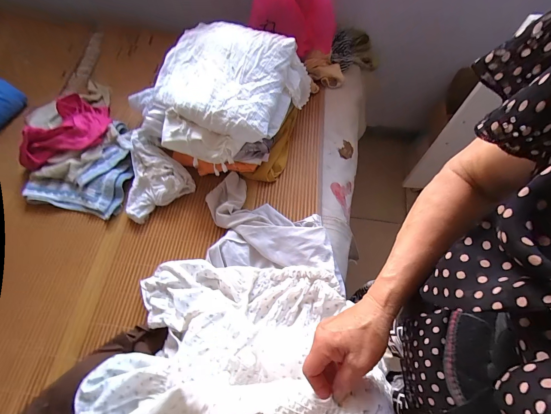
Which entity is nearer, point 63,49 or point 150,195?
point 150,195

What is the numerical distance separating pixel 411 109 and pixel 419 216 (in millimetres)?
1000

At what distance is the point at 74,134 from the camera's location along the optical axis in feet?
2.355

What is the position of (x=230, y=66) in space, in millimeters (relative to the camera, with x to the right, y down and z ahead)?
(-103, -321, 643)

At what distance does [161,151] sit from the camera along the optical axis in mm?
720

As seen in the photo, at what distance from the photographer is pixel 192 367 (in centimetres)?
45.3

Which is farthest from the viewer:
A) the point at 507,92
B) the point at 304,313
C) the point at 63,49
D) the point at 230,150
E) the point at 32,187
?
the point at 63,49

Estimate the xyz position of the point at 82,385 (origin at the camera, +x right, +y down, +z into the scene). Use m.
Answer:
(-0.326, 0.301, 0.475)

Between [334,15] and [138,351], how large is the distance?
3.513ft

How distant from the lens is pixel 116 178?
70.3 centimetres

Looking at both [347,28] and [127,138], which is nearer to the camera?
[127,138]

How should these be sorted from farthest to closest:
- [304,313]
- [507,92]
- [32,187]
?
1. [32,187]
2. [304,313]
3. [507,92]

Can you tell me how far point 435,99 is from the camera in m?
1.132

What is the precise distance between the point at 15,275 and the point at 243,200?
0.526 metres

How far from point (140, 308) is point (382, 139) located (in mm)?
1164

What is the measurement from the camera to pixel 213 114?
1.976 ft

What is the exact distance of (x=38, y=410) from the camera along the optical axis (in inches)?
18.83

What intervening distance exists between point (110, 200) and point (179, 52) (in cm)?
40.5

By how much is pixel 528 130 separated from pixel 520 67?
5.5cm

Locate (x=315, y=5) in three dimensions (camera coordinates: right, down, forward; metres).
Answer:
(0.114, -0.577, 0.806)

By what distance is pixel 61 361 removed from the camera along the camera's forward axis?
547 mm

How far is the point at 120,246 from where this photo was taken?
65.1 cm

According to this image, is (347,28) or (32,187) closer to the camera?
(32,187)
